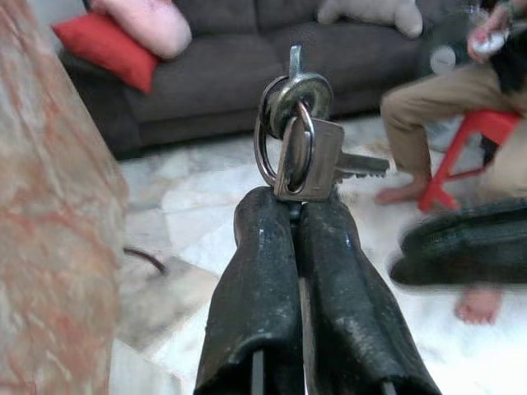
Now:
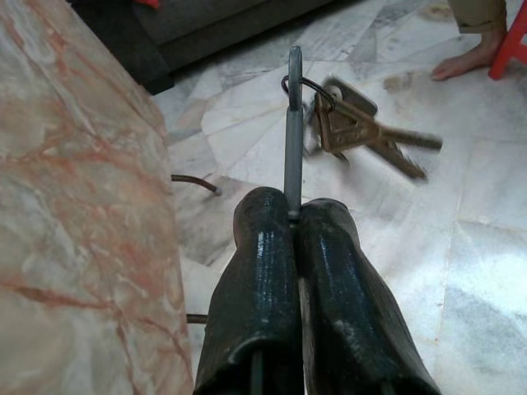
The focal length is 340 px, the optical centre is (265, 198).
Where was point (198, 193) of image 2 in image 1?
[144, 269]
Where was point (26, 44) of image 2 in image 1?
[24, 107]
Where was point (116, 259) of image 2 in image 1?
[50, 332]
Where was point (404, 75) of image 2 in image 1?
[352, 195]
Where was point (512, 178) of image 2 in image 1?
[435, 301]
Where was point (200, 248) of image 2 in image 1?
[134, 329]
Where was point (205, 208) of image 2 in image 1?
[148, 286]
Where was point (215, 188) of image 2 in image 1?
[163, 267]
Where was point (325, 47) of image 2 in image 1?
hidden
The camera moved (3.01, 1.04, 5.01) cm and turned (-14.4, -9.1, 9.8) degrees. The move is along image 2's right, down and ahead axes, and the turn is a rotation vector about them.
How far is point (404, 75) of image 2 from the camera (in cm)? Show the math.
In image 1: (352, 195)
Lens distortion: small
With the camera's turn undone = (352, 195) rotated by (14.4, 9.1, -9.8) degrees = (408, 83)
Parallax in y = 83 - 75 = 8 px, too small to triangulate
Depth ≈ 112.9 cm
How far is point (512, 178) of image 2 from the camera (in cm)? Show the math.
In image 1: (435, 301)
Lens distortion: small
With the camera's turn undone = (435, 301) rotated by (14.4, 9.1, -9.8) degrees = (511, 182)
Parallax in y = 182 - 178 = 4 px, too small to triangulate
Depth ≈ 83.6 cm
